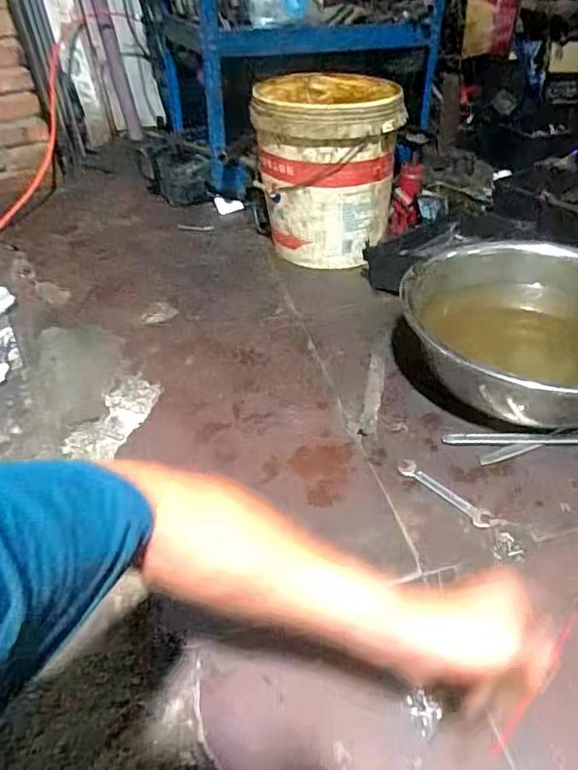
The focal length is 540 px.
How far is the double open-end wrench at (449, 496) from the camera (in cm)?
71.6
